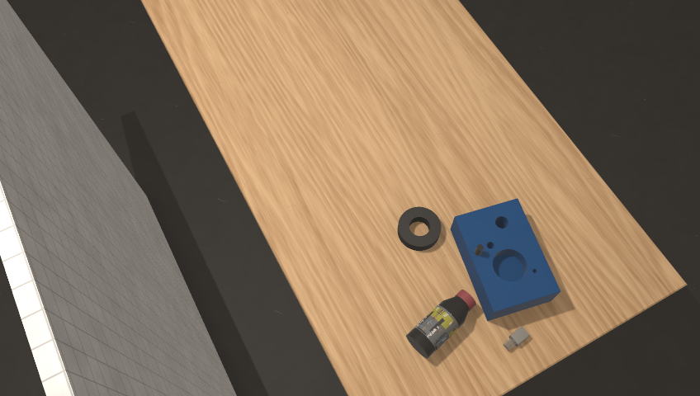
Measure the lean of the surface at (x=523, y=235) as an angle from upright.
around 90°
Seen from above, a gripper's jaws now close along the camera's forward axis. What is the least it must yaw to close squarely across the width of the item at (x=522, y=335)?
around 36°
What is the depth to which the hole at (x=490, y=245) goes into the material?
around 1.7 centimeters
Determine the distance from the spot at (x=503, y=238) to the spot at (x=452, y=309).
around 13.2 centimeters
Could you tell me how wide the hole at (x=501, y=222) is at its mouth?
around 2.0 centimeters
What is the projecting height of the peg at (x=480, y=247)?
around 2.1 centimeters
